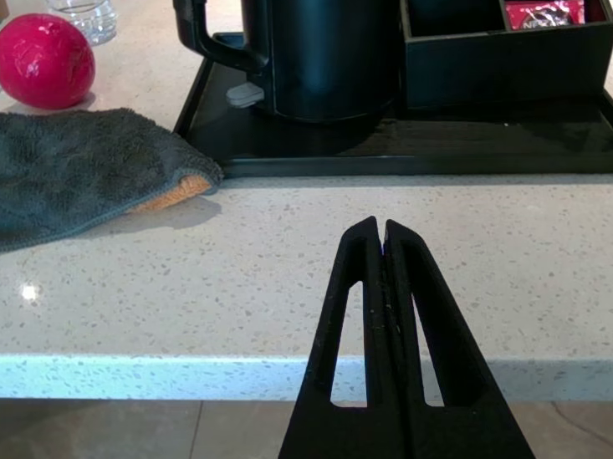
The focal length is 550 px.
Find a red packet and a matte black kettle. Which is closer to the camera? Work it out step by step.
Red packet: pixel (532, 14), depth ~ 47.8 cm
Matte black kettle: pixel (317, 56), depth ~ 42.6 cm
Depths: 42.6 < 47.8
Closer to the camera: matte black kettle
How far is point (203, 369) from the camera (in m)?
0.303
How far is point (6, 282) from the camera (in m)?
0.344
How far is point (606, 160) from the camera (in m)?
0.400
